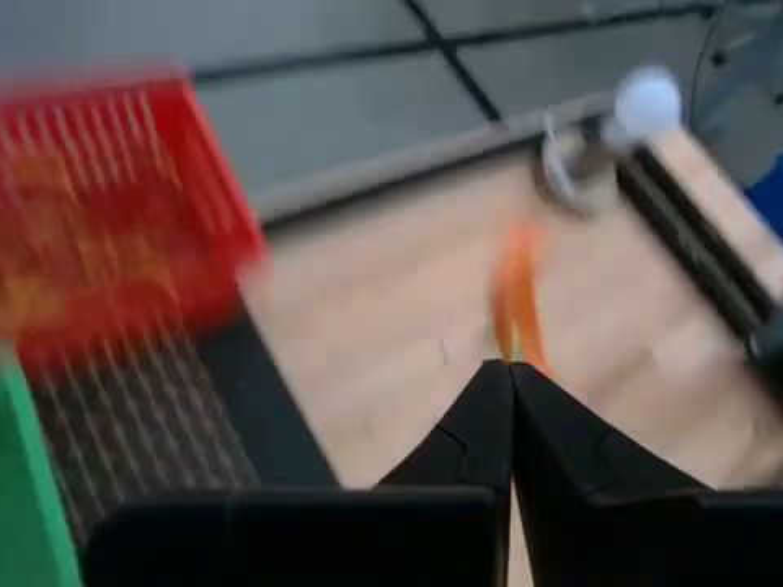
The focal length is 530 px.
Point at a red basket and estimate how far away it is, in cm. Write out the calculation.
Pixel: (100, 235)
Opposite edges: (74, 88), (105, 340)
Span in pixels = √((105 − 74)² + (340 − 88)²) = 254 px
Real span ≈ 11.6 cm
Distance = focal length × real span ÷ span in pixels = 530 × 11.6 ÷ 254 = 24.2 cm
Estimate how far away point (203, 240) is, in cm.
25.9
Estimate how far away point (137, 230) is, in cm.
25.7
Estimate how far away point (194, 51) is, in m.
1.564
